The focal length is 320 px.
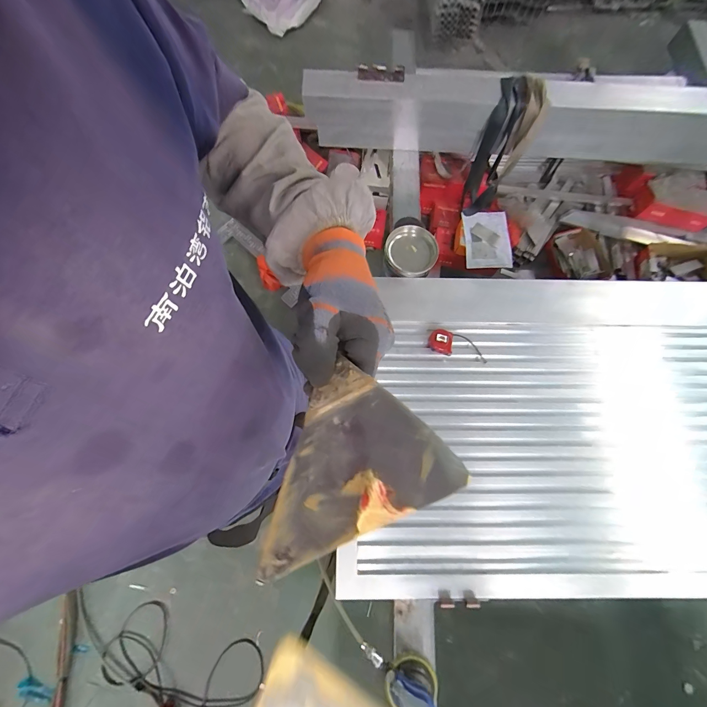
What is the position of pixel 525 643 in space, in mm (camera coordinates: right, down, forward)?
(603, 1017, 1116)

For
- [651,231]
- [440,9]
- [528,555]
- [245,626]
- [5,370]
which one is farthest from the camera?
[440,9]

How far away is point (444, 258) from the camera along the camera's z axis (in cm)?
141.8

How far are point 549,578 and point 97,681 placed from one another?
1.435 meters

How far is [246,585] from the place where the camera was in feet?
3.716

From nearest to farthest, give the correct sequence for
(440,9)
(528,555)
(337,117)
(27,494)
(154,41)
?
(27,494)
(154,41)
(528,555)
(337,117)
(440,9)

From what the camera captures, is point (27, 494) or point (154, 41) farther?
point (154, 41)

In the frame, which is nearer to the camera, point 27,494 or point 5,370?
point 5,370

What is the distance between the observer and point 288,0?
1.691 m

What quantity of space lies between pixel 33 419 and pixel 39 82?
14.4cm

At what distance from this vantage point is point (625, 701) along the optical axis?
1056mm

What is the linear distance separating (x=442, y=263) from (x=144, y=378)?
1420 mm

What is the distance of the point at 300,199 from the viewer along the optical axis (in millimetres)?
267

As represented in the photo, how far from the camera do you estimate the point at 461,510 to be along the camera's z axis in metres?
0.802

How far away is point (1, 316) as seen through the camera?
12.7 centimetres

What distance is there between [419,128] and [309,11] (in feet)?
4.712

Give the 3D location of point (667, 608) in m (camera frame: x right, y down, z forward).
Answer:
(1.143, 0.928, 1.158)

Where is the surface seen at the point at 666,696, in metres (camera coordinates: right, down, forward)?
(1.037, 1.135, 1.054)

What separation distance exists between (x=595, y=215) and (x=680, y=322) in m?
0.731

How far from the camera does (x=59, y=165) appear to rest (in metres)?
0.137

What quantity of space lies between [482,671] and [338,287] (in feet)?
4.757

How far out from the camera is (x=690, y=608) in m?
1.150
